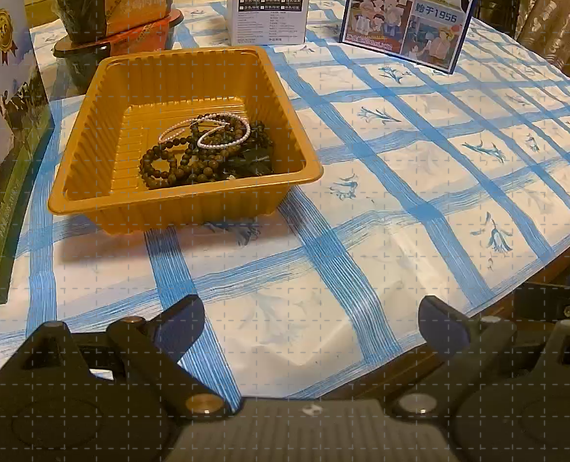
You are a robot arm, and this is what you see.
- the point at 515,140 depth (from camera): 457 mm.
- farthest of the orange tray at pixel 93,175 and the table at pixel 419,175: The table.
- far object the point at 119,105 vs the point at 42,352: The point at 119,105.
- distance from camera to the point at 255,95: 417 mm.
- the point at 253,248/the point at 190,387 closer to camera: The point at 190,387.
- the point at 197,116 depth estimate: 425 mm.
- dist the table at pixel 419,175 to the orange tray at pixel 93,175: 338 mm.
